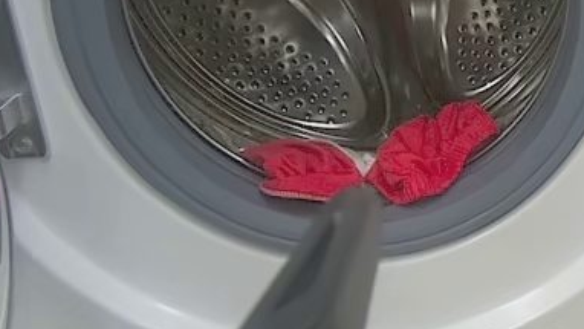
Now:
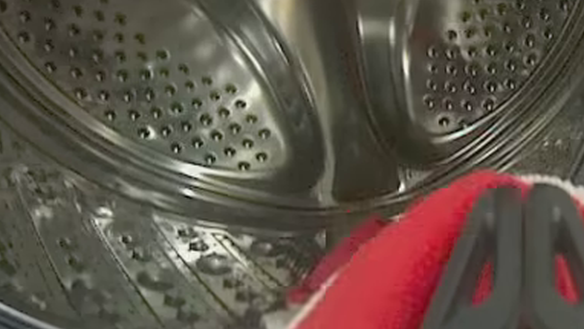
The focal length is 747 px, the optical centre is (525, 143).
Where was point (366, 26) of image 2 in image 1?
[415, 10]
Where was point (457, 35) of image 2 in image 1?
[479, 16]
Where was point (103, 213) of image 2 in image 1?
hidden
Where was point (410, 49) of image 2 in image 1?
[446, 28]
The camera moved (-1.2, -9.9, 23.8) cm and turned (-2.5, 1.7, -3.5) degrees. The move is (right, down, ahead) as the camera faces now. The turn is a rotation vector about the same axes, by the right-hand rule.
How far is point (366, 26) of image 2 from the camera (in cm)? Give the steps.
Match in image 1: (415, 10)
Lens distortion: small
Corrected for the turn = (415, 10) rotated by (2.5, -1.7, 3.5) degrees = (401, -32)
Shift in y = -32 - 26 = -58 px
Pixels from centre = -32 - 143 = -175 px
Depth = (focal length * move down - pixels from centre * move ahead) / shift = (747 * (-9.9) - (-175) * 23.8) / (-58) = (-7395.3 - (-4165)) / (-58) = -3230.3 / (-58) = 55.7 cm
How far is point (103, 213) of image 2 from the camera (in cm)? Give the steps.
Match in image 1: hidden, so can't triangulate
Depth: about 55.2 cm
